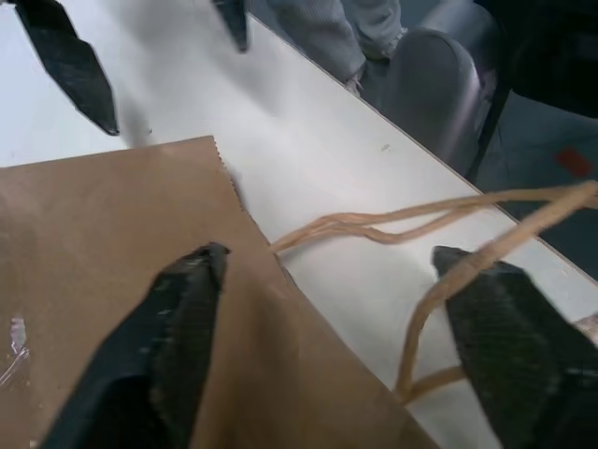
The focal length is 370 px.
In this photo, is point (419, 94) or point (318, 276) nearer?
point (318, 276)

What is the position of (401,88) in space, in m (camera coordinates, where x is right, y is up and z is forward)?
(0.089, 0.121, 0.319)

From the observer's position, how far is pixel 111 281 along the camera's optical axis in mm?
118

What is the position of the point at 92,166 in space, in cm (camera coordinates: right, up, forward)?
(-7.9, 2.3, 14.0)

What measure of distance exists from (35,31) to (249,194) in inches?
4.62

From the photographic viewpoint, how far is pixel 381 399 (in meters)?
0.099

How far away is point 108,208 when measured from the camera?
13.4 centimetres

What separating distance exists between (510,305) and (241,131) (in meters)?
0.154

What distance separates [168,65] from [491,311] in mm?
232

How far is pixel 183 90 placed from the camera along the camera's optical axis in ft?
0.715

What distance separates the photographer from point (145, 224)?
13.3 cm

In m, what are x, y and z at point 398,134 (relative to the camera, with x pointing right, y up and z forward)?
(0.043, 0.040, 0.158)

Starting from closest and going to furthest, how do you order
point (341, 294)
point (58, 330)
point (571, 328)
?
point (571, 328), point (58, 330), point (341, 294)

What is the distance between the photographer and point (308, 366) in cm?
10.4

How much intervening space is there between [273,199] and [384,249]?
0.055m

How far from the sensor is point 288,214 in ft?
0.525

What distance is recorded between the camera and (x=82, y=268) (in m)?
0.120

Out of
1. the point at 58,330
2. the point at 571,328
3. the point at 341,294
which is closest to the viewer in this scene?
the point at 571,328

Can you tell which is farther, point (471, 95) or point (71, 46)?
point (471, 95)

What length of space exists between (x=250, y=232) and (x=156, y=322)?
0.270 ft

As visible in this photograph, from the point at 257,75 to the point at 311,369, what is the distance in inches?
6.24

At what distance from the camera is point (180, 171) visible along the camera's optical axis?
0.150 m

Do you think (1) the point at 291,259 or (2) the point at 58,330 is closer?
(2) the point at 58,330
